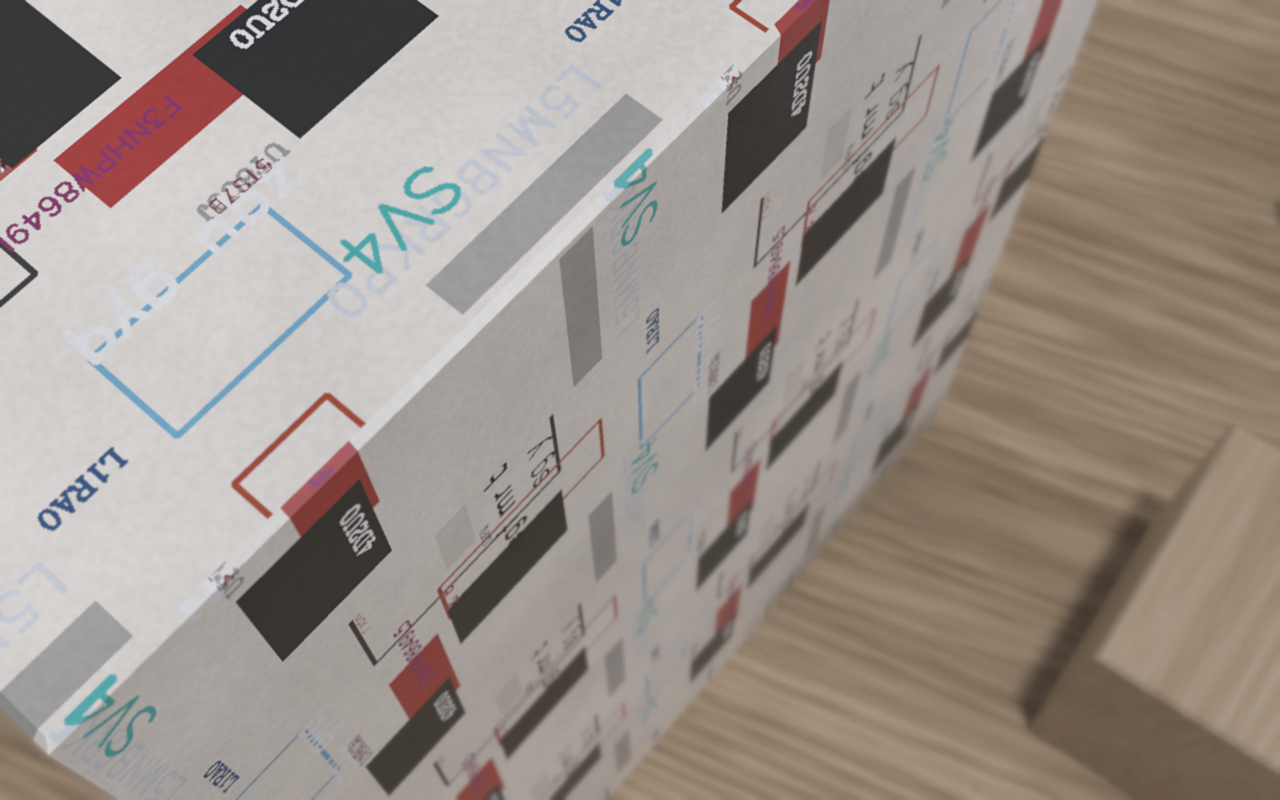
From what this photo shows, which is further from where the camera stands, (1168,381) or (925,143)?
(1168,381)

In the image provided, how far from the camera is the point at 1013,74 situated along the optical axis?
0.212 m

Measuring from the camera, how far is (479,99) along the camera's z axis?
0.133 meters

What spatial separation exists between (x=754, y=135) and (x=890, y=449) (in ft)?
0.627

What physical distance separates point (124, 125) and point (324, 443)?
3.5 cm

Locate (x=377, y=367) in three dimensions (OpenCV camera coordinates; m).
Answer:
(-0.020, -0.003, 0.123)

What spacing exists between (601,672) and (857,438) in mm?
76

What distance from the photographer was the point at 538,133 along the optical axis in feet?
0.432

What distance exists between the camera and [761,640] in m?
0.334

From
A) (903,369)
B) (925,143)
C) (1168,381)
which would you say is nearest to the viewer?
(925,143)

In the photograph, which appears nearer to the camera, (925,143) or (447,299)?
(447,299)

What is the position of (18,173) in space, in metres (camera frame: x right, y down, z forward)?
(-0.051, -0.019, 0.131)

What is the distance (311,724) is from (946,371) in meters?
0.202

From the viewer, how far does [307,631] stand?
13.5 cm

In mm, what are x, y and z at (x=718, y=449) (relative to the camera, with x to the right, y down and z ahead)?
(10, 7, 211)

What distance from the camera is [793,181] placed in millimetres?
165

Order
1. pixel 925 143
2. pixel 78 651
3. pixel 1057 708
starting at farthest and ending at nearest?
1. pixel 1057 708
2. pixel 925 143
3. pixel 78 651

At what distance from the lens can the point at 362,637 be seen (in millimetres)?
147

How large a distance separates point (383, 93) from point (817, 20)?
0.128 feet

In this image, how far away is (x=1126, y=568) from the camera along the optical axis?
0.332 metres

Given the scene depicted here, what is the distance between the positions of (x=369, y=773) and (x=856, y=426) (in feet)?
0.433

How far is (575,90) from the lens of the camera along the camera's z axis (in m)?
0.133
